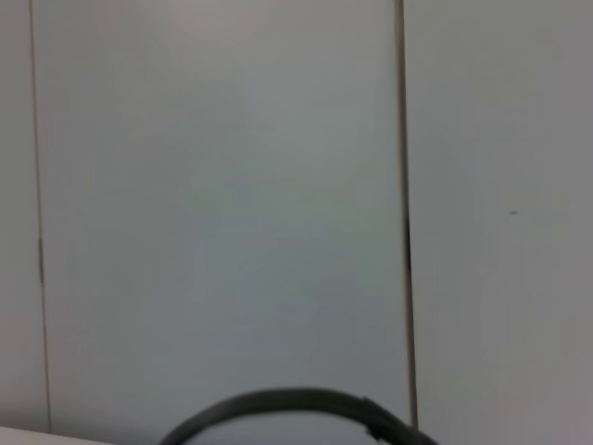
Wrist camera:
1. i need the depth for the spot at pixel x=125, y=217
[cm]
54.2 centimetres
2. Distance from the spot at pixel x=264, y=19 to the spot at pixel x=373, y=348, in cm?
28.3 centimetres
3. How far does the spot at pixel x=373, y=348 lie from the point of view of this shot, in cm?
44.9 centimetres
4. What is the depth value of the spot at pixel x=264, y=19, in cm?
46.7 centimetres
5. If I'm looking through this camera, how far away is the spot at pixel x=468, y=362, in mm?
416 millimetres
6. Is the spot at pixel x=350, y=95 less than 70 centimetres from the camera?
Yes
